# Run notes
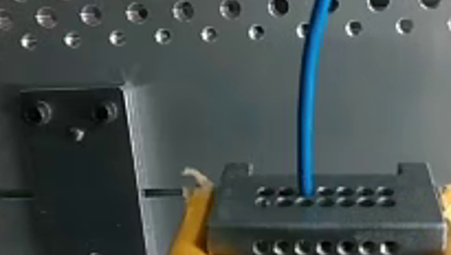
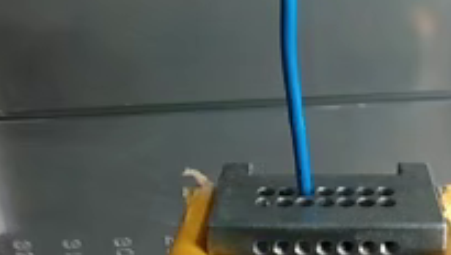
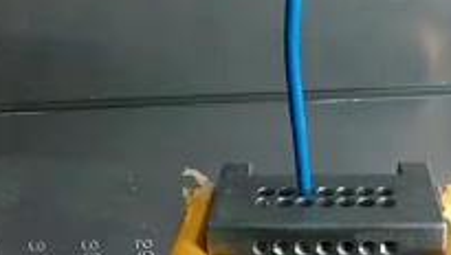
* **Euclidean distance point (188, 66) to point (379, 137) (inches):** 2.6
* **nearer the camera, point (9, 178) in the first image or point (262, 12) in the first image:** point (262, 12) in the first image
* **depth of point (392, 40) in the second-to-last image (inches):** 8.2
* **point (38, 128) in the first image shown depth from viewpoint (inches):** 12.0
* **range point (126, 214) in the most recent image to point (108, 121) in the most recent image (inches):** 1.4
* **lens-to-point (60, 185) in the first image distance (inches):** 12.2
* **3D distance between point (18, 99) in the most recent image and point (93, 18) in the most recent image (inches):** 1.6
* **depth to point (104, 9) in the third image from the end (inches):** 11.2
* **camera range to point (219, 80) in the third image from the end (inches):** 11.0
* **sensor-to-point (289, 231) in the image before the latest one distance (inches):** 4.5
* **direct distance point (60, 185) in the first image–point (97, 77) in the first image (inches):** 2.1
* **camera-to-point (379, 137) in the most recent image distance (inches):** 8.2
